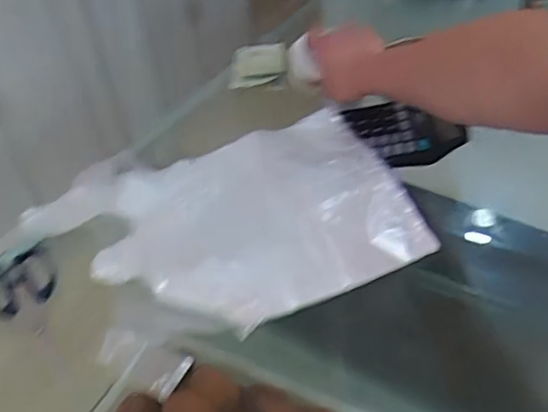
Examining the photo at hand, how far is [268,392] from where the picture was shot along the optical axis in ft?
2.432

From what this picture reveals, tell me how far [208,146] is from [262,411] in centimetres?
36.1

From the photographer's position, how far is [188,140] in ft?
2.557

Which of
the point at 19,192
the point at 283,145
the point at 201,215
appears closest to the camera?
the point at 201,215

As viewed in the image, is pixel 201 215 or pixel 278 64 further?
pixel 278 64

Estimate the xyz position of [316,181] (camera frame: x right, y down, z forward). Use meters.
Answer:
(0.046, -0.026, 0.615)

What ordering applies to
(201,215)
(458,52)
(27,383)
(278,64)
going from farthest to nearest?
(27,383)
(278,64)
(201,215)
(458,52)

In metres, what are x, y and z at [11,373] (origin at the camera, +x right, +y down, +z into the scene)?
(-0.623, 0.397, 1.338)

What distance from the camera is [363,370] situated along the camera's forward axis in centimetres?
82.9

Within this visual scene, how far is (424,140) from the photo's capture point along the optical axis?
0.651 m

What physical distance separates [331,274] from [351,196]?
0.318ft

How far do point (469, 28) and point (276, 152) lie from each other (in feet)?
0.846

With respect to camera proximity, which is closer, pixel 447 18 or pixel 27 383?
pixel 447 18

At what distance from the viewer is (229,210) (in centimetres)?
60.6

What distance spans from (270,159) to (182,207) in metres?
0.115

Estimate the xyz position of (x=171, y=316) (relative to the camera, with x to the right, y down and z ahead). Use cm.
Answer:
(-9.5, 10.2, 52.4)

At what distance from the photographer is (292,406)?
0.732 metres

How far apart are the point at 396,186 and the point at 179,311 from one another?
25.8 centimetres

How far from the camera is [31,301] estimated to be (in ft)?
1.825

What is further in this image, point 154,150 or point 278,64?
point 278,64

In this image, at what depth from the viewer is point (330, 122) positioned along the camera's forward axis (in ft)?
2.284

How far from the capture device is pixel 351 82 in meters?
0.639

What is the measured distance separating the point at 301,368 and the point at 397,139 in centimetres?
34.3
